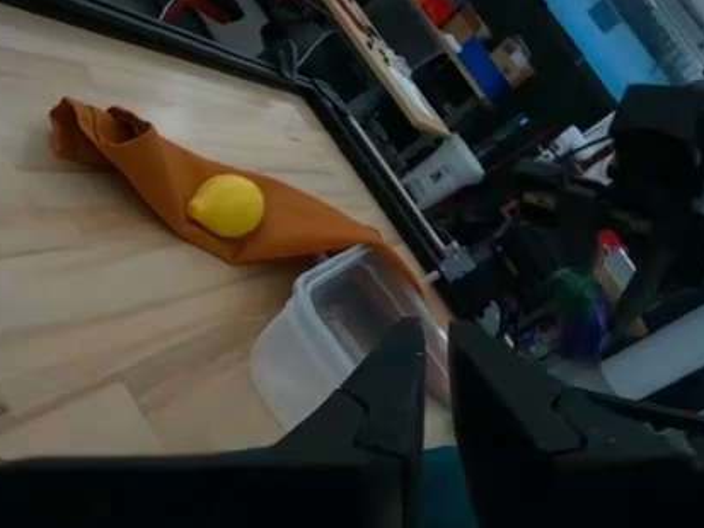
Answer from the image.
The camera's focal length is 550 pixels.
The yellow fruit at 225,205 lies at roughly 37.3 centimeters from the camera.
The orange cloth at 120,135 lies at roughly 32.5 centimeters from the camera.
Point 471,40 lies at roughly 450.4 centimeters from the camera.
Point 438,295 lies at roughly 75.5 centimeters from the camera.
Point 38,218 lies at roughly 28.3 centimeters from the camera.
